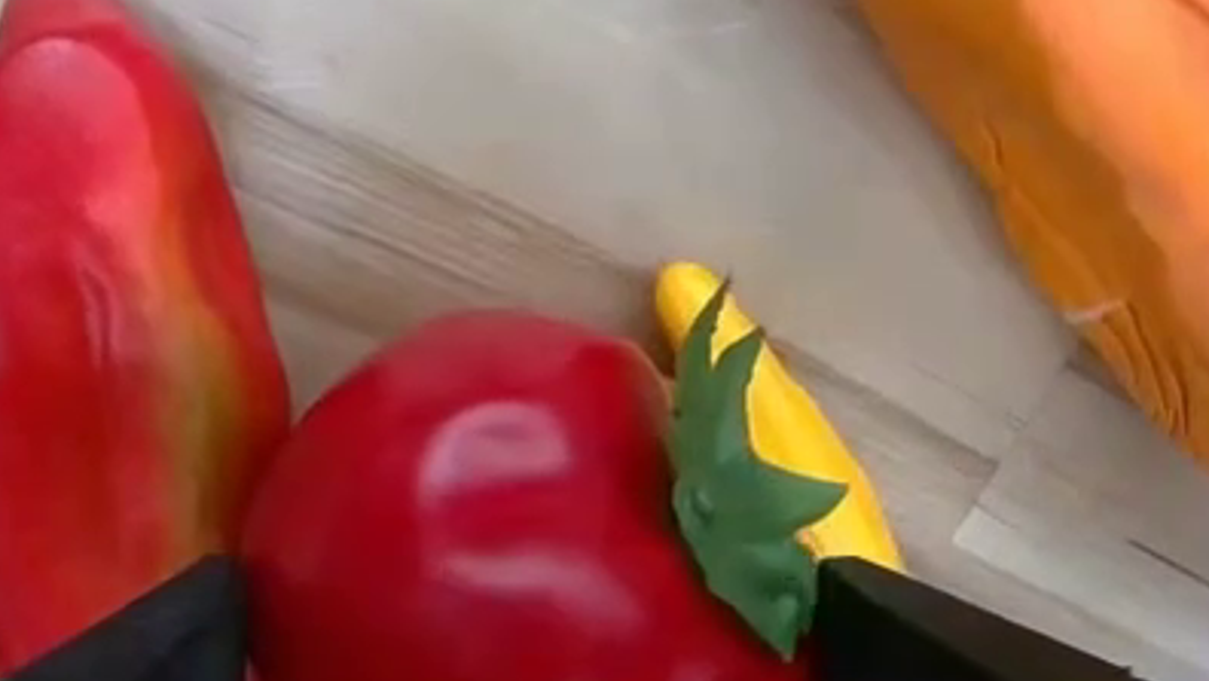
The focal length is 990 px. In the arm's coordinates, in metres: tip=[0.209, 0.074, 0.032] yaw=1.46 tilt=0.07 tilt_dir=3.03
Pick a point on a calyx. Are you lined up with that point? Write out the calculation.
Calyx: at (740, 493)
Spot straight below the gripper: (559, 611)
Offset right in the picture ≈ 0.016 m
Offset up in the picture ≈ 0.017 m
Picture right, in the arm's axes = (cos(yaw), sin(yaw)) = (cos(1.46), sin(1.46)) = (0.111, 0.994)
Picture up, in the arm's axes = (-sin(yaw), cos(yaw)) = (-0.994, 0.111)
Move = offset right × picture right + offset up × picture up = 0.016 × (0.111, 0.994) + 0.017 × (-0.994, 0.111) = (-0.015, 0.018) m
Goal = tip + move = (0.209, 0.074) + (-0.015, 0.018) = (0.194, 0.092) m
Distance to move = √((-0.015)² + 0.018²) = 0.023 m
Lined up (within 0.02 m)? 0.023 ≥ 0.02, so no
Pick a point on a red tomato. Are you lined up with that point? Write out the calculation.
Red tomato: at (514, 658)
Spot straight below the gripper: (559, 611)
Offset right in the picture ≈ -0.007 m
Offset up in the picture ≈ 0.004 m
Picture right, in the arm's axes = (cos(yaw), sin(yaw)) = (cos(1.46), sin(1.46)) = (0.111, 0.994)
Picture up, in the arm's axes = (-sin(yaw), cos(yaw)) = (-0.994, 0.111)
Move = offset right × picture right + offset up × picture up = -0.007 × (0.111, 0.994) + 0.004 × (-0.994, 0.111) = (-0.005, -0.007) m
Goal = tip + move = (0.209, 0.074) + (-0.005, -0.007) = (0.204, 0.067) m
Distance to move = √((-0.005)² + (-0.007)²) = 0.009 m
Lined up (within 0.02 m)? 0.009 < 0.02, so yes
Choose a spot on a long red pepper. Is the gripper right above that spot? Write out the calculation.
Long red pepper: at (102, 355)
Spot straight below the gripper: (559, 611)
Offset right in the picture ≈ -0.053 m
Offset up in the picture ≈ 0.025 m
Picture right, in the arm's axes = (cos(yaw), sin(yaw)) = (cos(1.46), sin(1.46)) = (0.111, 0.994)
Picture up, in the arm's axes = (-sin(yaw), cos(yaw)) = (-0.994, 0.111)
Move = offset right × picture right + offset up × picture up = -0.053 × (0.111, 0.994) + 0.025 × (-0.994, 0.111) = (-0.031, -0.050) m
Goal = tip + move = (0.209, 0.074) + (-0.031, -0.050) = (0.178, 0.024) m
Distance to move = √((-0.031)² + (-0.050)²) = 0.059 m
Lined up (within 0.02 m)? 0.059 ≥ 0.02, so no
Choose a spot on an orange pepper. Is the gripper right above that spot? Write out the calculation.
Orange pepper: at (1143, 203)
Spot straight below the gripper: (559, 611)
Offset right in the picture ≈ 0.068 m
Offset up in the picture ≈ 0.043 m
Picture right, in the arm's axes = (cos(yaw), sin(yaw)) = (cos(1.46), sin(1.46)) = (0.111, 0.994)
Picture up, in the arm's axes = (-sin(yaw), cos(yaw)) = (-0.994, 0.111)
Move = offset right × picture right + offset up × picture up = 0.068 × (0.111, 0.994) + 0.043 × (-0.994, 0.111) = (-0.035, 0.072) m
Goal = tip + move = (0.209, 0.074) + (-0.035, 0.072) = (0.174, 0.146) m
Distance to move = √((-0.035)² + 0.072²) = 0.080 m
Lined up (within 0.02 m)? 0.080 ≥ 0.02, so no
